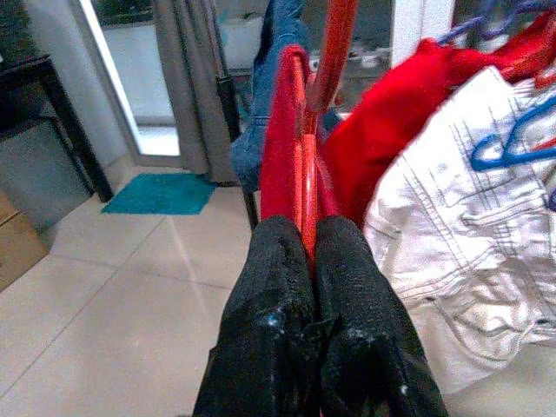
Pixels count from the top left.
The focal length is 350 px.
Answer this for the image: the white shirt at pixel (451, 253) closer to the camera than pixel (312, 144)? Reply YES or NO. NO
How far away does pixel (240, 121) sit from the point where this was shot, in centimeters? Looks like 63.5 centimeters.
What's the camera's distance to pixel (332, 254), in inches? It's about 2.9 inches away.
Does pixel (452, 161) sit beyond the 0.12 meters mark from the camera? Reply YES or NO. YES
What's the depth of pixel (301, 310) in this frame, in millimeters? The depth is 62 millimeters.
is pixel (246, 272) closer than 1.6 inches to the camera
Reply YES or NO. NO
